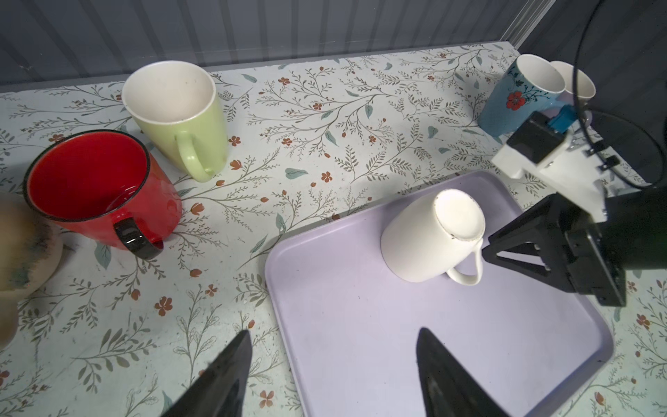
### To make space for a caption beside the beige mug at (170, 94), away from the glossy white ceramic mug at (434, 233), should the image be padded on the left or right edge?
Left

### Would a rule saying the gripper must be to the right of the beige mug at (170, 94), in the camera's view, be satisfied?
Yes

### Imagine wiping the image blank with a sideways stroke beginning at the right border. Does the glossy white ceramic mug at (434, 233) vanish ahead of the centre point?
Yes

